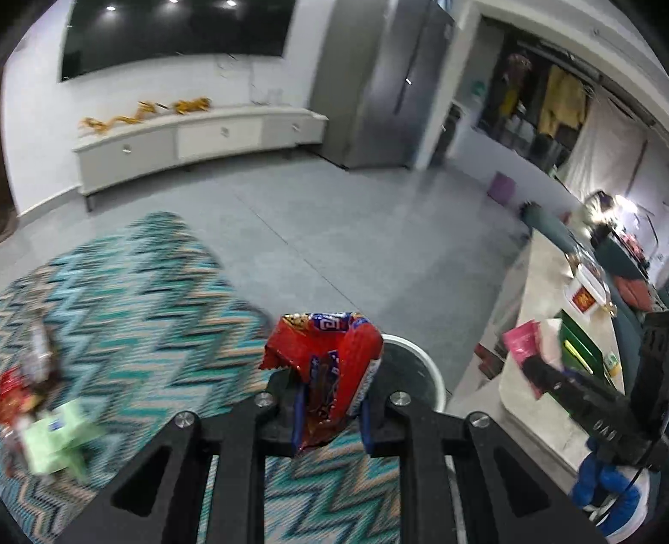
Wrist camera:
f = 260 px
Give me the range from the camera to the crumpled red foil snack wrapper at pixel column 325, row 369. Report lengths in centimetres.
about 8.6 centimetres

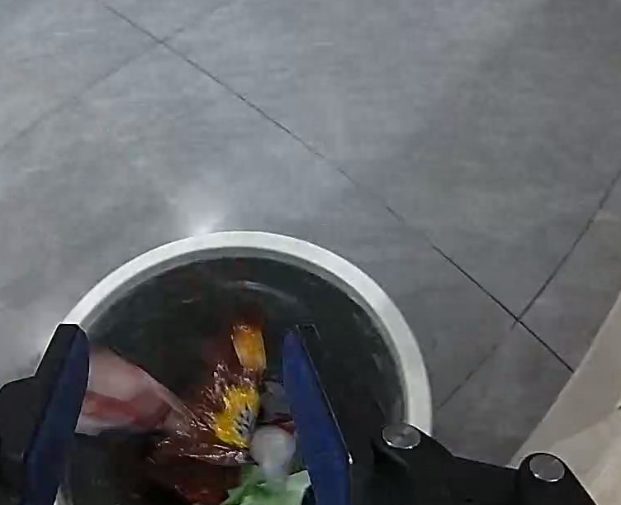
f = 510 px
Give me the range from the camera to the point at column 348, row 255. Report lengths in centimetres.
about 63.1 centimetres

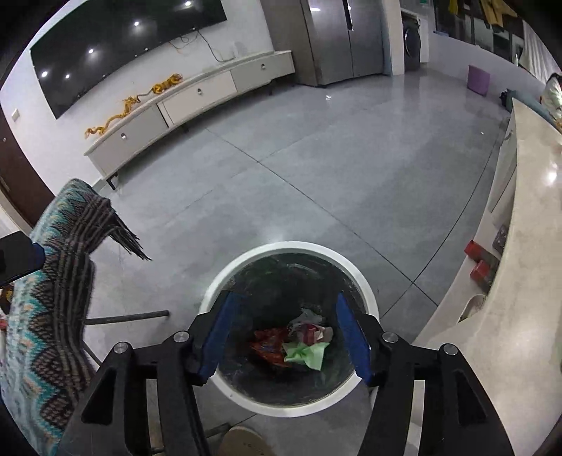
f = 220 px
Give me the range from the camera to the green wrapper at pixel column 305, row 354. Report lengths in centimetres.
about 34.4 centimetres

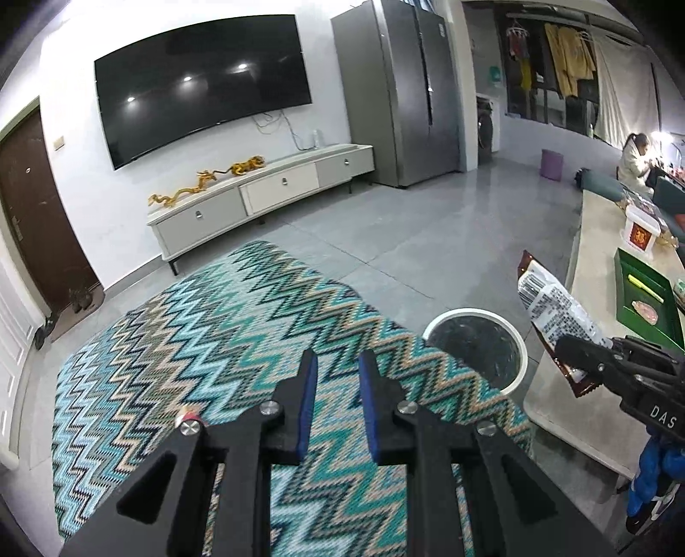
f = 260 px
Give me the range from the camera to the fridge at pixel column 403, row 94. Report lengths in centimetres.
about 157.2 centimetres

